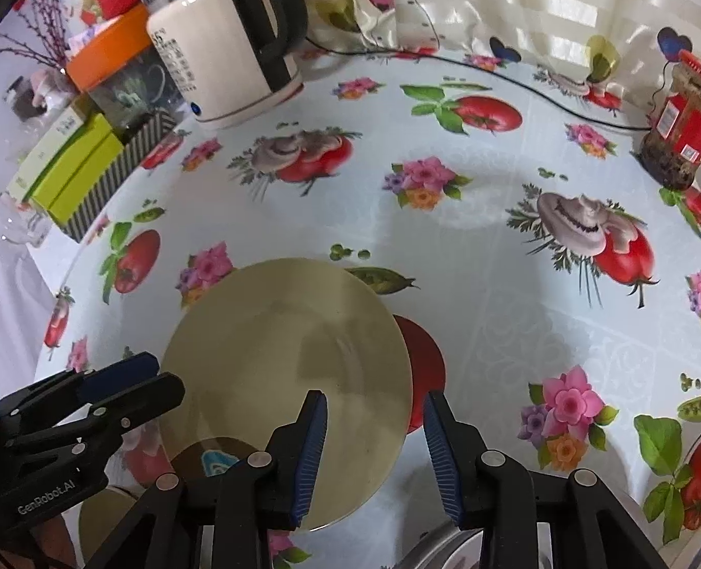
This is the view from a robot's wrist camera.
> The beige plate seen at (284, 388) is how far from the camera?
15.7 cm
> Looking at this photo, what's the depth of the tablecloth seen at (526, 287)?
16.0 cm
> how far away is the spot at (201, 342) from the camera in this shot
17.3 cm
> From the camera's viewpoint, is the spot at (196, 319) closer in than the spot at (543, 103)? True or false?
true
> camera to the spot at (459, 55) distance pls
30.6 cm
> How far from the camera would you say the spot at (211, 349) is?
17.2 cm
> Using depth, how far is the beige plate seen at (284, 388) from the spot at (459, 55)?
41.5 cm
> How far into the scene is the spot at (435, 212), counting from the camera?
19.5 cm
